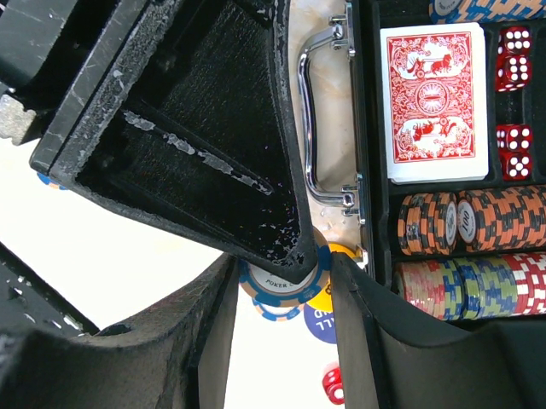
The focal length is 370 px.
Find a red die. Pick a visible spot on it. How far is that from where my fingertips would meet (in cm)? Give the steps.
Where the fingertips would meet: at (287, 258), depth ≈ 14.9 cm
Red die: at (514, 40), depth ≈ 22.8 cm
Ahead = object depth − fingertip depth = 22.8 − 14.9 = 7.9 cm
Right of the fingertips ≈ 13.9 cm
Down from the fingertips ≈ -12.5 cm
Total distance = √(ahead² + right² + down²) = √(7.9² + 13.9² + (-12.5)²) = 20.3 cm
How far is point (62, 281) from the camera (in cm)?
26.8
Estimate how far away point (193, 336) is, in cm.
7.5
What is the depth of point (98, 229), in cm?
26.5
